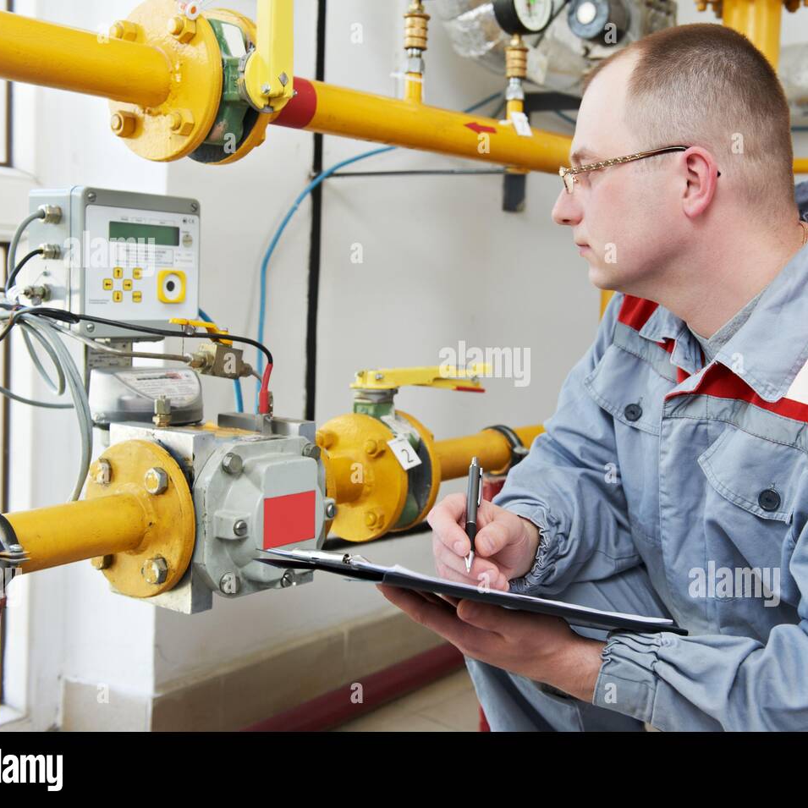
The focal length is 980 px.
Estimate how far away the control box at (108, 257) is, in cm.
115.3
